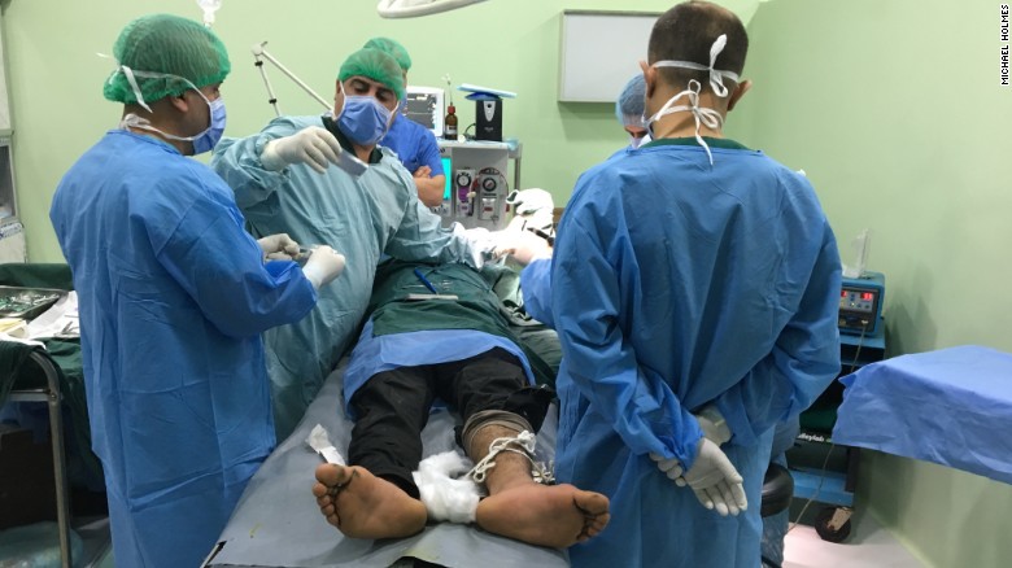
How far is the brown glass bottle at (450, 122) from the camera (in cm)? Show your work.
Endpoints: (452, 104), (450, 140)
Real span ~ 17.1 cm
Span in pixels = sqrt((452 - 450)**2 + (140 - 104)**2) = 36 px
Focal length ~ 740 px
Depth = focal length * real span / span in pixels = 740 * 17.1 / 36 = 351.5 cm
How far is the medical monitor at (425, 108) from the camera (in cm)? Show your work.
Endpoints: (436, 87), (436, 137)
Real span ~ 24.2 cm
Span in pixels = 137 - 87 = 50 px
Depth = focal length * real span / span in pixels = 740 * 24.2 / 50 = 358.2 cm
